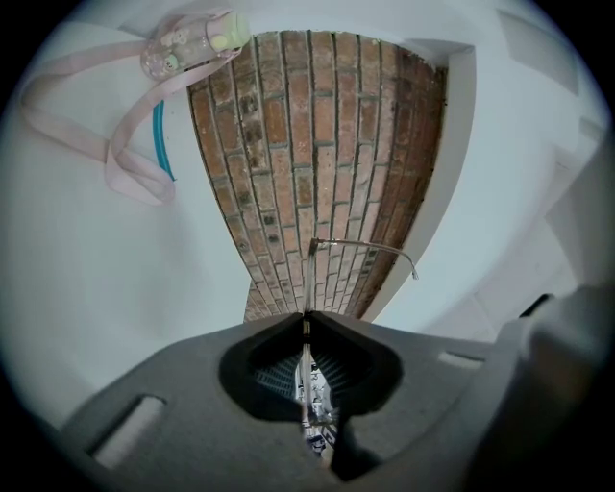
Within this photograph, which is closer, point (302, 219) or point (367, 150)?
point (367, 150)

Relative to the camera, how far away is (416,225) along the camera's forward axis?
466 millimetres

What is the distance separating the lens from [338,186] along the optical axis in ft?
1.356

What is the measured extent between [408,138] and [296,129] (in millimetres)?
331

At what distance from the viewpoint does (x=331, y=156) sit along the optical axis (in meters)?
0.353

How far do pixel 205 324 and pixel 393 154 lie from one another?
71.0cm

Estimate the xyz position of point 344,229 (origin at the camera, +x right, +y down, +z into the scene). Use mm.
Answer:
(137, -58, 521)

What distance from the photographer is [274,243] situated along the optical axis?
527 millimetres

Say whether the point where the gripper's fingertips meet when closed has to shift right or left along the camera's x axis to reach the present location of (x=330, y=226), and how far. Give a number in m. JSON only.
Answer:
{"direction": "right", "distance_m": 0.073}

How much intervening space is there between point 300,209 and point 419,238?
1.451ft

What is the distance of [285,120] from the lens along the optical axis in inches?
11.19

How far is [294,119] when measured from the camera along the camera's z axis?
28.5 cm

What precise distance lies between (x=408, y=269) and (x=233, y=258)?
68.9cm

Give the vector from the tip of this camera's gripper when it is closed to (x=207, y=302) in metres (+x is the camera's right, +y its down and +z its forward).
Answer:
(-0.274, 0.099, 0.216)

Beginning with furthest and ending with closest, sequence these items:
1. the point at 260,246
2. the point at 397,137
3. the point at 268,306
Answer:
the point at 268,306
the point at 260,246
the point at 397,137

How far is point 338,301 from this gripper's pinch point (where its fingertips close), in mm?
897

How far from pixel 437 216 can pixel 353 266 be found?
419mm

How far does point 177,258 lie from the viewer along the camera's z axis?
242 millimetres

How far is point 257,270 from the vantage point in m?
0.619

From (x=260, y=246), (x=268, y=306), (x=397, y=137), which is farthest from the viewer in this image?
(x=268, y=306)

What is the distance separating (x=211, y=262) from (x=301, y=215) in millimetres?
305

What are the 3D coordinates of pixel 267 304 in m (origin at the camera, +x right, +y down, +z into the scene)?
(-0.244, 0.365, 0.839)

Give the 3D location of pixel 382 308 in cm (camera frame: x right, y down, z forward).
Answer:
(43.8, 37.2, 74.5)

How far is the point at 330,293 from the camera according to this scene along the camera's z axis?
0.834 metres

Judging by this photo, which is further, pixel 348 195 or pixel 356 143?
pixel 348 195

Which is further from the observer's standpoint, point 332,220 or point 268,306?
point 268,306

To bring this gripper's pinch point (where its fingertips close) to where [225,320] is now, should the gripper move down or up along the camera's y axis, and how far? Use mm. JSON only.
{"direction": "down", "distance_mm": 189}
